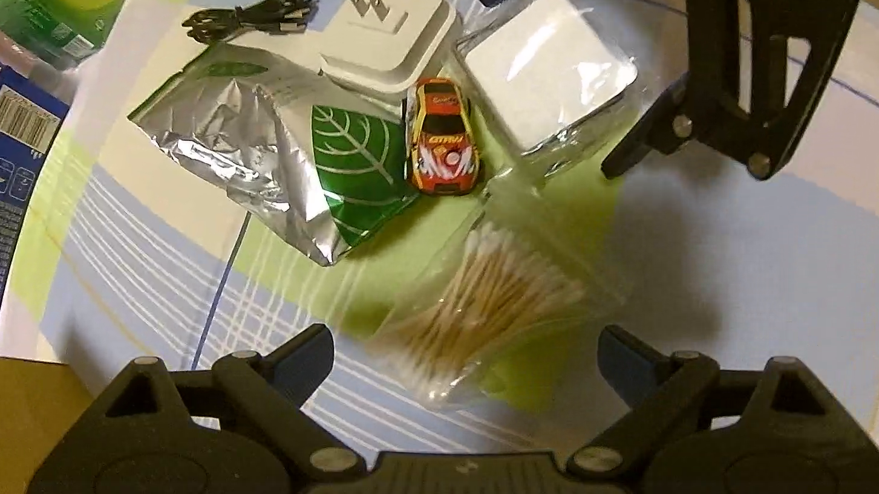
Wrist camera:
For this image, determine the depth of the worktop at [751, 262]. Use a full sentence. -> The camera depth at the worktop at [751, 262] is 17.6 cm.
How far is the toy car at [443, 135] from where the picture was taken? Use a full sentence. -> The estimated depth of the toy car at [443, 135] from the camera is 18.1 cm.
Does the toy car at [443, 135] measure less than 5 cm from side to side? Answer yes or no. -> yes
